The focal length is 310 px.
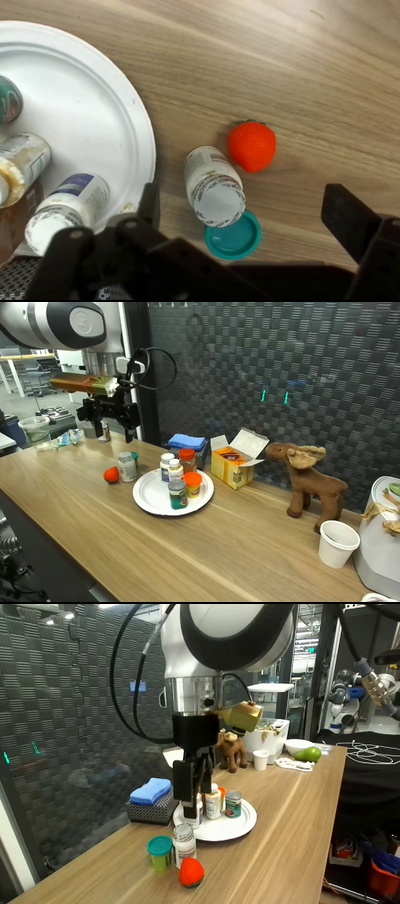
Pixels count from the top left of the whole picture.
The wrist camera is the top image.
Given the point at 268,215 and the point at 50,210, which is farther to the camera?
the point at 268,215

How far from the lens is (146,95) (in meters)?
0.285

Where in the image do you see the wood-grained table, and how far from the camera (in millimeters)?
[333, 91], 304 millimeters

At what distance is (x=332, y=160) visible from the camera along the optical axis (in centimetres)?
32.5

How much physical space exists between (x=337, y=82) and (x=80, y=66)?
237 mm

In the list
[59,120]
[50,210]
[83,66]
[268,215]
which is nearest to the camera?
[50,210]

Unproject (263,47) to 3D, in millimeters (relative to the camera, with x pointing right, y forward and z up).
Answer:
(58, 284, 95)

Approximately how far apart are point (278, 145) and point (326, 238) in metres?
0.128

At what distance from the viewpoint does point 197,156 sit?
28.1 centimetres

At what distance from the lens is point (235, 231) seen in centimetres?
27.8

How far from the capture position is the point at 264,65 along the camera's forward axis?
0.949ft

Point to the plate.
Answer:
(83, 104)

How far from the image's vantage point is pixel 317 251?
0.355 meters

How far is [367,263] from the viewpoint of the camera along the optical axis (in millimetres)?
89

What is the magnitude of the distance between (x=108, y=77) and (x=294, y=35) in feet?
0.564

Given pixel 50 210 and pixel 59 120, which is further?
pixel 59 120

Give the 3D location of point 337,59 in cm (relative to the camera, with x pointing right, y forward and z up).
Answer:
(12.8, 29.5, 8.5)

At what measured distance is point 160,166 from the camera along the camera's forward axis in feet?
1.005

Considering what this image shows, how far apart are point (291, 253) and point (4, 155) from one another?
0.305 metres
